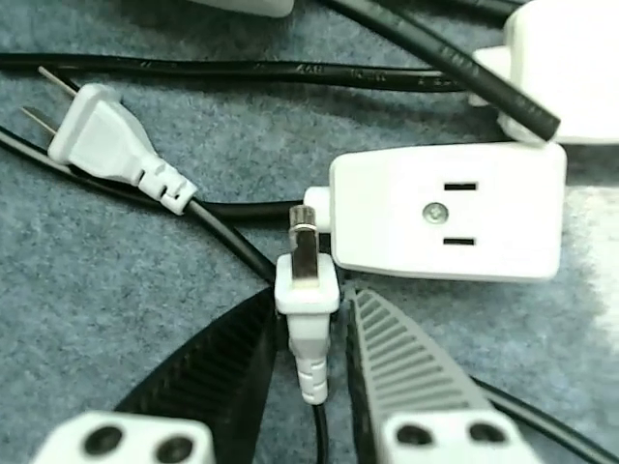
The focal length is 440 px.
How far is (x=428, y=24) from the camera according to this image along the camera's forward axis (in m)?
0.11

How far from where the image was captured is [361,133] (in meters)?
0.12

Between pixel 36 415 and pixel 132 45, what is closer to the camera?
pixel 132 45

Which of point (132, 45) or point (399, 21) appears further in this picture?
point (132, 45)

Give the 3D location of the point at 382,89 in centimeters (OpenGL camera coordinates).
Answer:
(1.8, 3.6, -11.0)

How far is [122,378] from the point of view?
0.480ft

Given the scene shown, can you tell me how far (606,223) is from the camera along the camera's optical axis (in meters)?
0.11

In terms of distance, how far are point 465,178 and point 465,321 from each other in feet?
0.15

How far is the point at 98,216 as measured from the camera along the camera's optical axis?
0.14 metres

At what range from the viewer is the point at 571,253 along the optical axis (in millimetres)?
116

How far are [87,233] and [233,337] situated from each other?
0.07m

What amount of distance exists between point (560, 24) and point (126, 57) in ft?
0.35

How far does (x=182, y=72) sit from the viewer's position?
0.396 ft

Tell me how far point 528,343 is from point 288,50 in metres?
0.10

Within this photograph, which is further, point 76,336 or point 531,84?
point 76,336

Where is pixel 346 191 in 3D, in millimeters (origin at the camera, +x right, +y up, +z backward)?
(9, 10, -104)

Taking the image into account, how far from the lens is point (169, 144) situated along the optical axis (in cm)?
12.8

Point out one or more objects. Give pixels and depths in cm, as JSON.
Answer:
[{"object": "white outlet socket", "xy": [445, 207], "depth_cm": 9.8}, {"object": "white two-prong plug", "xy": [308, 286], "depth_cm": 10.9}]
